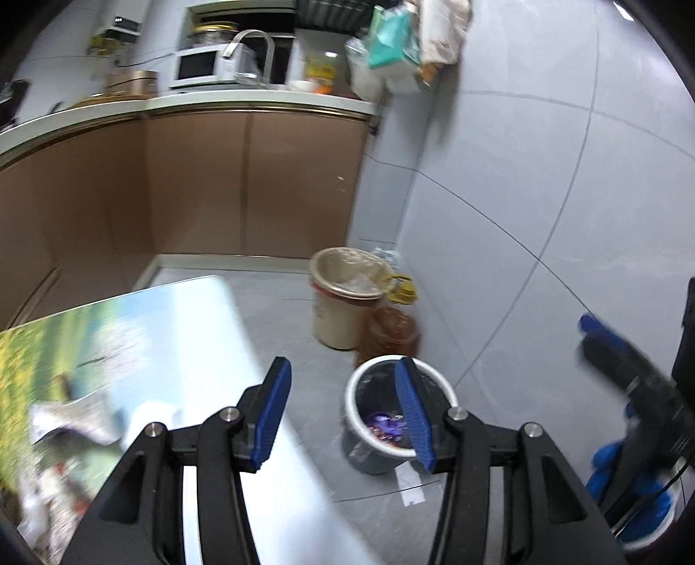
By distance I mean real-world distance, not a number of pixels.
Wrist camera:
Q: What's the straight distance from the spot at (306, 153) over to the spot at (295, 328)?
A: ~65.9 cm
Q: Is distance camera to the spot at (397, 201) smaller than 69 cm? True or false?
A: False
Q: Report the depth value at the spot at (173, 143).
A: ~75.4 cm
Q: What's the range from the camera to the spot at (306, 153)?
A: ~90.0 cm
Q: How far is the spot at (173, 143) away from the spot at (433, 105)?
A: ~95.6 cm
